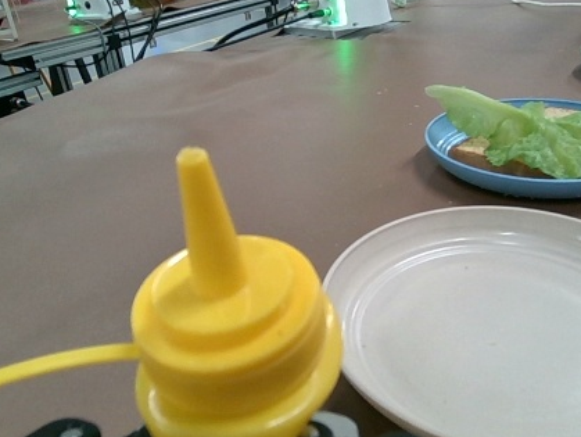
**How far apart are the point at <6, 50> and the point at <319, 78> in real space, point to point, in m? Digits only.**
1.001

**Work out how far the point at <368, 22> is from the camera's viewpoint. (in m) Digits only.**
1.054

**The point at <495, 33> or the point at <6, 50>: which one is nearer the camera?**
point at <495, 33>

**Say the depth of the point at <164, 236>. (in m) Digits only.**
0.431

